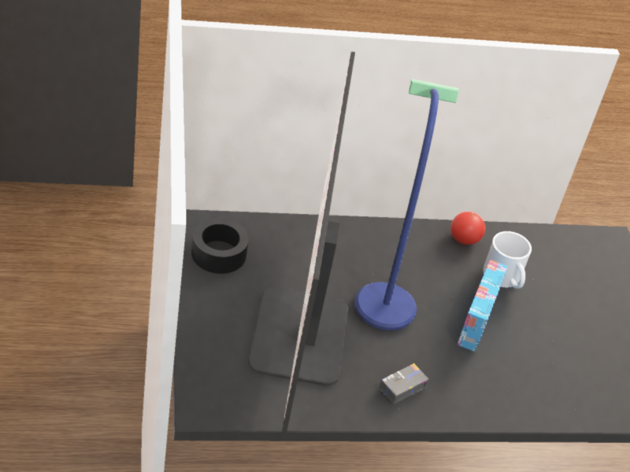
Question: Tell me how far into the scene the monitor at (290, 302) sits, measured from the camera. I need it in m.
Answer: 2.20 metres

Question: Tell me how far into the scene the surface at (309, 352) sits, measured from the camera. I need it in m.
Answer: 2.12 metres

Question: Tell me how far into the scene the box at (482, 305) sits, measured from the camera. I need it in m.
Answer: 2.15 metres

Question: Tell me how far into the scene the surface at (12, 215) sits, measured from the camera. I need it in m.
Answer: 3.40 metres

